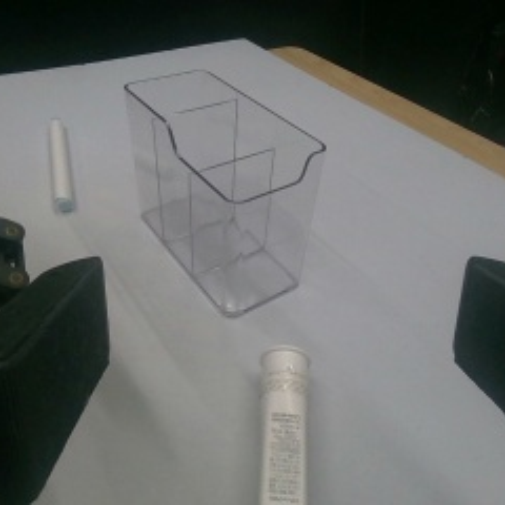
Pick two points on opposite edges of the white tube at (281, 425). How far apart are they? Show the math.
True size ≈ 1.9 cm
Edge pixels: (265, 425), (307, 426)
Size in pixels = sqrt((307 - 265)^2 + (426 - 425)^2) = 42 px
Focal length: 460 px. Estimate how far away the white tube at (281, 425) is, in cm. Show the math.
Depth = focal length * true size / size in pixels = 460 * 1.9 / 42 = 20.8 cm
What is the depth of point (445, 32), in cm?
158.2
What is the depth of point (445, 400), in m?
0.244
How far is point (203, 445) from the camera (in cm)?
21.9
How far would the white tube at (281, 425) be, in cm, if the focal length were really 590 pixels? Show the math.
Depth = focal length * true size / size in pixels = 590 * 1.9 / 42 = 26.7 cm
